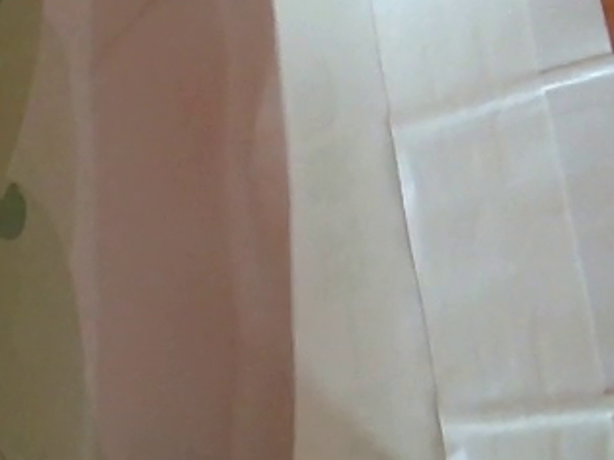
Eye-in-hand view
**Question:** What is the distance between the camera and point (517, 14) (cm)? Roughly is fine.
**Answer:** Looking through the camera, point (517, 14) is about 20 cm away.

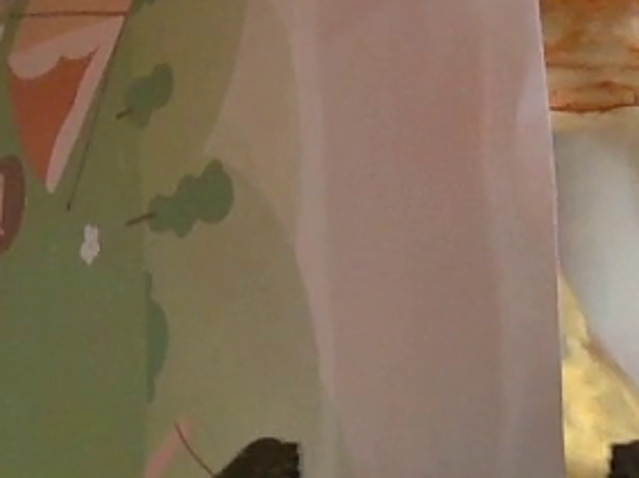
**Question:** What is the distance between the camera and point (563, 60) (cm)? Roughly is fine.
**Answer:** Looking through the camera, point (563, 60) is about 15 cm away.

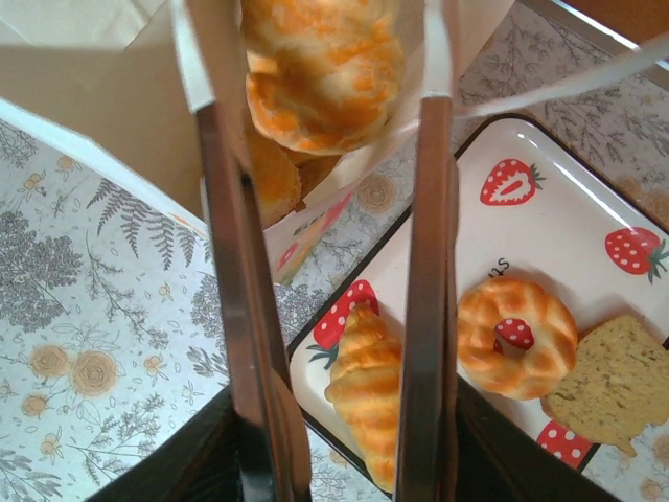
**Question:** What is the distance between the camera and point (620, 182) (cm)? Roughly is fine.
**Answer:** Looking through the camera, point (620, 182) is about 41 cm away.

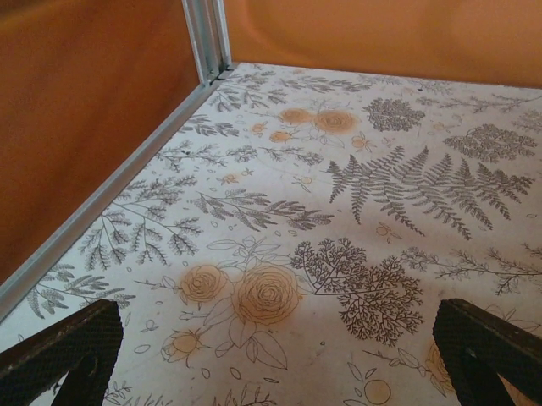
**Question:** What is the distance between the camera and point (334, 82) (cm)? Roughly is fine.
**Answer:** Looking through the camera, point (334, 82) is about 38 cm away.

